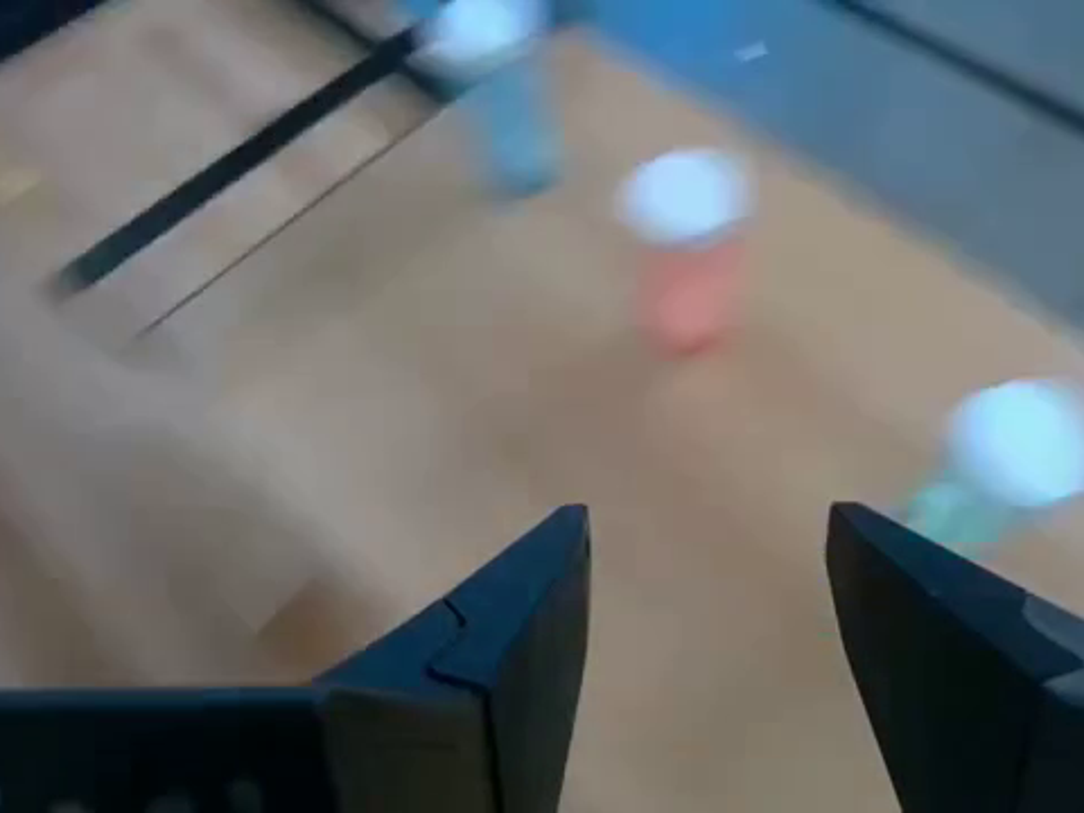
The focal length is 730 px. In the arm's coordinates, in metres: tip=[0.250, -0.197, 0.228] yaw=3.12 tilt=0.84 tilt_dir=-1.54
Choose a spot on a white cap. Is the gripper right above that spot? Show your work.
White cap: pixel (1026, 427)
Going straight down, the gripper lands at: (713, 641)
Error right in the image ≈ 0.062 m
Error up in the image ≈ 0.029 m
Image right, in the arm's axes = (cos(yaw), sin(yaw)) = (cos(3.12), sin(3.12)) = (-1.000, 0.022)
Image up, in the arm's axes = (-sin(yaw), cos(yaw)) = (-0.022, -1.000)
Move = error right * image right + error up * image up = 0.062 * (-1.000, 0.022) + 0.029 * (-0.022, -1.000) = (-0.063, -0.028) m
Goal = tip + move = (0.250, -0.197) + (-0.063, -0.028) = (0.187, -0.225) m
Length of the move = sqrt((-0.063)^2 + (-0.028)^2) = 0.069 m
Lined up (within 0.02 m)? 0.069 >= 0.02, so no
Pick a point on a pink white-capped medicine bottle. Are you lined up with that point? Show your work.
Pink white-capped medicine bottle: pixel (685, 199)
Going straight down, the gripper lands at: (713, 641)
Error right in the image ≈ -0.005 m
Error up in the image ≈ 0.090 m
Image right, in the arm's axes = (cos(yaw), sin(yaw)) = (cos(3.12), sin(3.12)) = (-1.000, 0.022)
Image up, in the arm's axes = (-sin(yaw), cos(yaw)) = (-0.022, -1.000)
Move = error right * image right + error up * image up = -0.005 * (-1.000, 0.022) + 0.090 * (-0.022, -1.000) = (0.003, -0.090) m
Goal = tip + move = (0.250, -0.197) + (0.003, -0.090) = (0.253, -0.287) m
Length of the move = sqrt(0.003^2 + (-0.090)^2) = 0.090 m
Lined up (within 0.02 m)? 0.090 >= 0.02, so no
